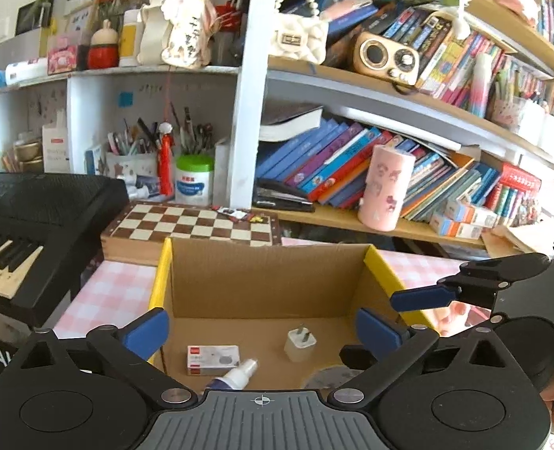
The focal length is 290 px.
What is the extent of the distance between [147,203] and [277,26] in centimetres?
39.9

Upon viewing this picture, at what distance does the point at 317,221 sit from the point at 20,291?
544mm

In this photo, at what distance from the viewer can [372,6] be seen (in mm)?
446

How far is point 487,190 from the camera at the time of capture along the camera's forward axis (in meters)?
0.629

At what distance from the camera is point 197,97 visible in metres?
0.717

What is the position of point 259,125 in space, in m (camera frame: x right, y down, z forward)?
(-0.030, -0.172, 0.486)

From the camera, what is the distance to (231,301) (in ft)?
1.096

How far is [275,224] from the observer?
512 mm

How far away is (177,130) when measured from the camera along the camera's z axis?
26.88 inches

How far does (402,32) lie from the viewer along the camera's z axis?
18.79 inches

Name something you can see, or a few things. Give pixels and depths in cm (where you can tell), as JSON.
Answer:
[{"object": "open cardboard box", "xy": [262, 281], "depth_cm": 32.6}, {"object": "spray bottle", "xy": [234, 376], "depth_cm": 25.0}, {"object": "chessboard", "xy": [192, 223], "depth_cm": 47.1}, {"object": "white charger plug", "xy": [299, 344], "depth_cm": 29.9}, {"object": "black keyboard", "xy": [6, 218]}, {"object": "pink cup", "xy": [387, 186], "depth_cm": 54.1}]

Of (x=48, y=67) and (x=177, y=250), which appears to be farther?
(x=48, y=67)

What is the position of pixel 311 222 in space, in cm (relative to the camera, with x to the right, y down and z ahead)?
(6.9, -0.5, 58.9)

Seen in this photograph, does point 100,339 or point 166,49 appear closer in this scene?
point 100,339

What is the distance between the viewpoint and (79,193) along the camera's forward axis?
0.484 m

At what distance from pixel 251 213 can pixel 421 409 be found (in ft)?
1.621

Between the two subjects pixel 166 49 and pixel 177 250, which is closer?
pixel 177 250

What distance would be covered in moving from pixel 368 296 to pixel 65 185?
23.71 inches
